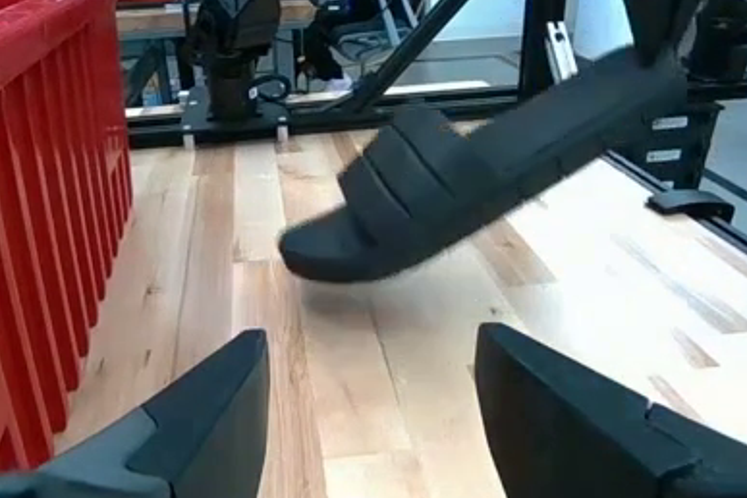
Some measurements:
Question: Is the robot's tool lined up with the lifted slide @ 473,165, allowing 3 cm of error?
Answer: no

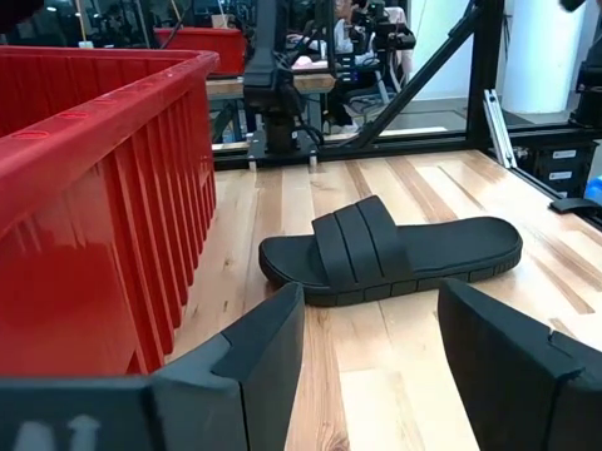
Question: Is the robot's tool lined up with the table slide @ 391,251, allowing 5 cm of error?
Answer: no

